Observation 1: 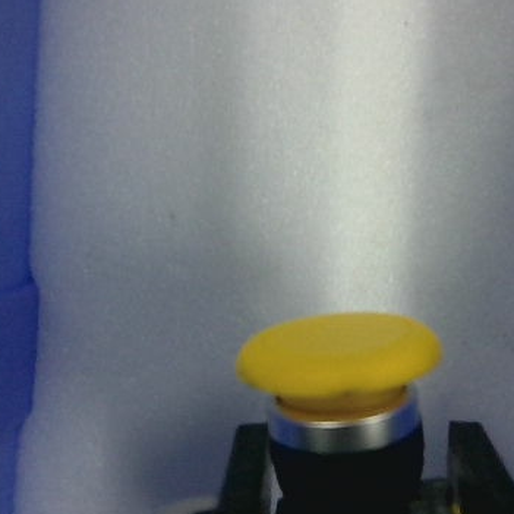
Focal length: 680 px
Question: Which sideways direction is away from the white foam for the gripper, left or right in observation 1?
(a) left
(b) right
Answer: a

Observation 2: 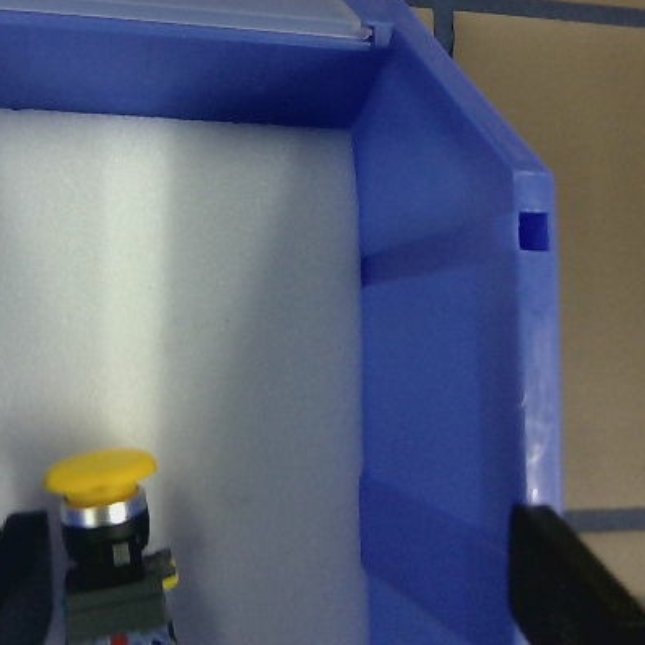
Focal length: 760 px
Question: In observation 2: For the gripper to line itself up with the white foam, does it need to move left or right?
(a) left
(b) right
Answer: a

